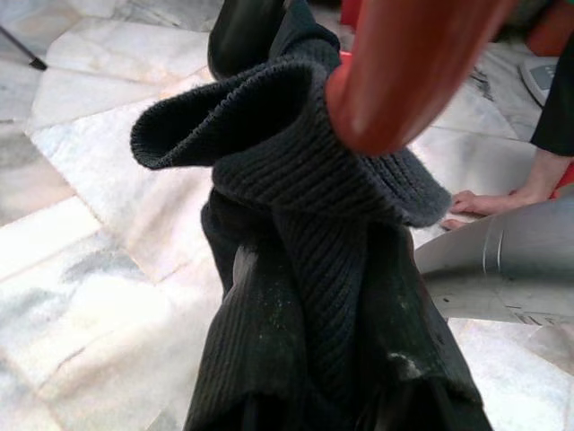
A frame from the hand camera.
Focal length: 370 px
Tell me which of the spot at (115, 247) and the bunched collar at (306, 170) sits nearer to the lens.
bunched collar at (306, 170)
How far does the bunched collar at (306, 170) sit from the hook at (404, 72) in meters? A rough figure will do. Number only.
0.02
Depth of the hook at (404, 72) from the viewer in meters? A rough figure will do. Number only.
0.06
